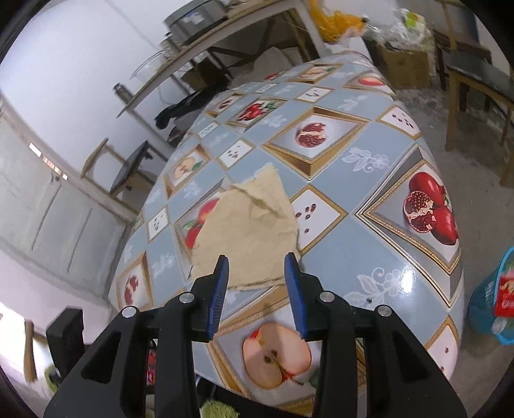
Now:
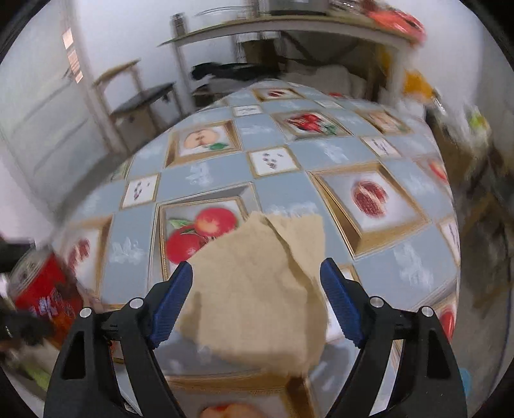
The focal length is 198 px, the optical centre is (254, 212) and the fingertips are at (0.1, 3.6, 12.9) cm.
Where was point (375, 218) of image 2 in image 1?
[318, 146]
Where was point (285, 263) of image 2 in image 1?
[251, 203]
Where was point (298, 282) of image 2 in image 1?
[263, 208]
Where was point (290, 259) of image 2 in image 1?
[251, 198]
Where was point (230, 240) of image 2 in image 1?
[215, 212]
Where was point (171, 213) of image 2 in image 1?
[183, 223]
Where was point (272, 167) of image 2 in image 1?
[236, 157]
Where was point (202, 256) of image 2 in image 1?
[204, 229]
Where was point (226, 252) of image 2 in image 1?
[216, 219]
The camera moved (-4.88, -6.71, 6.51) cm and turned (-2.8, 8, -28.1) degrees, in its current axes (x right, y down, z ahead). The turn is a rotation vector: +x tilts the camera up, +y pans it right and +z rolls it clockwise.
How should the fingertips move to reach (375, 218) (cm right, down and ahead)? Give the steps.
Same point in image 1: (318, 146)
Lens distortion: too large to triangulate
Depth ~ 19.7 cm
Right of the camera ~ 13.8 cm
Down from the camera ~ 0.7 cm
From the fingertips = (right, down, depth) - fingertips = (13.8, 0.7, 19.7) - (0.1, 3.6, 12.9) = (13.7, -2.9, 6.8) cm
Would closing now pinch that exact spot? no
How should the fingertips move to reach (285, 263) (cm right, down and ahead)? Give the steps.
Same point in image 1: (251, 203)
Lens distortion: small
Corrected for the turn = (251, 203) rotated by (2.8, -8, 28.1) degrees = (231, 186)
Shift in y = 186 - 263 = -77 px
Pixels from centre = 186 - 212 = -26 px
Depth = (focal length * move down - pixels from centre * move ahead) / shift = (198 * (-6.71) - (-26) * 6.51) / (-77) = (-1328.58 - (-169.26)) / (-77) = -1159.32 / (-77) = 15.1 cm
Right of the camera ~ 2.5 cm
Down from the camera ~ 4.0 cm
From the fingertips = (right, down, depth) - fingertips = (2.5, 4.0, 15.1) - (0.1, 3.6, 12.9) = (2.4, 0.4, 2.2) cm
Would closing now pinch that exact spot? no
